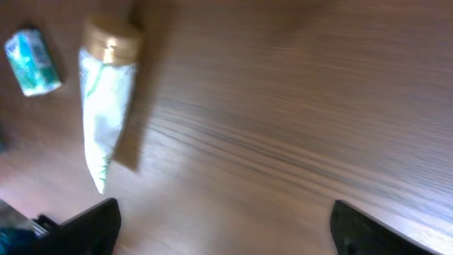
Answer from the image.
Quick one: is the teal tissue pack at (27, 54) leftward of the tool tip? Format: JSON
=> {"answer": true}
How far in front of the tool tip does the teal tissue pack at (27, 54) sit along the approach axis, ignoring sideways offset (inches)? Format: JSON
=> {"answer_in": 9.6}
